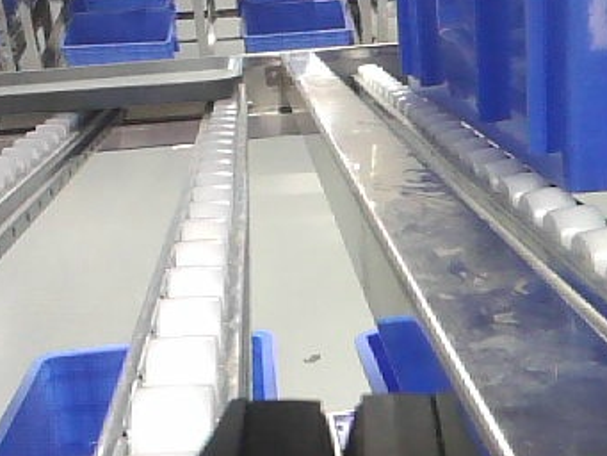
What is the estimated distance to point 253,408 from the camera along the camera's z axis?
0.110 meters

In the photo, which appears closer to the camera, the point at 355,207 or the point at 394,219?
the point at 394,219

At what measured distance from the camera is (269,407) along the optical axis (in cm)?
11.0

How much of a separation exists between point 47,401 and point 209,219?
36.05 inches

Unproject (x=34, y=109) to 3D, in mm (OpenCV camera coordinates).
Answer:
(-260, -115, 862)

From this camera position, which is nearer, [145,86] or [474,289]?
[474,289]

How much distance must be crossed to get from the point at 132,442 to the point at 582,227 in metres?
0.223

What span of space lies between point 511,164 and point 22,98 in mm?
541

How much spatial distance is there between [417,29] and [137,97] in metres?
0.283

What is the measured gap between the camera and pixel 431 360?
236 millimetres

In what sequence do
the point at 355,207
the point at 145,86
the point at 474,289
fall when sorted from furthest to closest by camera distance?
the point at 145,86, the point at 355,207, the point at 474,289

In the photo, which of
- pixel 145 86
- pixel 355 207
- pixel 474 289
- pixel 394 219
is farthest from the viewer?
pixel 145 86

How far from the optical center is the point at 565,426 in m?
0.200

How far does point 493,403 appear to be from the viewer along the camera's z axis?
20.5 cm

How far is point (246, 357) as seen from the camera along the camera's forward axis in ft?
1.031

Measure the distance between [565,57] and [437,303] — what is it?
0.642ft

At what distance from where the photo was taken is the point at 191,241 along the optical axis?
0.402 metres

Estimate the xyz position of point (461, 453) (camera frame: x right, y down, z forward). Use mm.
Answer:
(18, 26, 99)

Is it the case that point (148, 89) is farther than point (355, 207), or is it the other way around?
point (148, 89)

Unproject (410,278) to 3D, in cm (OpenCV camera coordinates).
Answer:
(3.3, 1.6, 27.0)

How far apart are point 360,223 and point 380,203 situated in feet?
0.087

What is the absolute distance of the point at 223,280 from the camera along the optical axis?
1.170ft

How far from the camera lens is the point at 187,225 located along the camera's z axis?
0.430m
